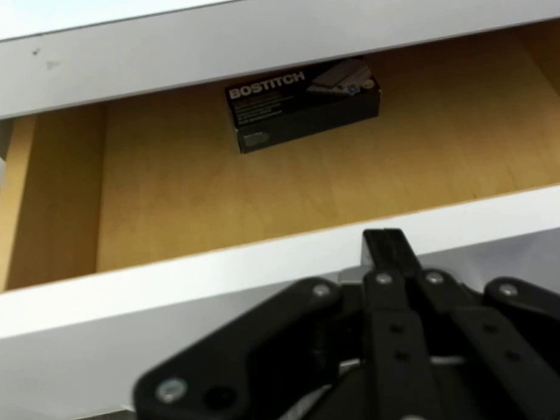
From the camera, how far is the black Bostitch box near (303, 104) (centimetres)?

approx. 32.6 cm

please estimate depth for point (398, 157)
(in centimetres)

approx. 32.0 cm

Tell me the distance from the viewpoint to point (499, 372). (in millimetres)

approx. 82 mm

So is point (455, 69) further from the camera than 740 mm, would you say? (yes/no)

no

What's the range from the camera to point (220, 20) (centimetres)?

approx. 20.9 cm

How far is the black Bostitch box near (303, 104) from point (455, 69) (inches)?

approx. 5.3 in

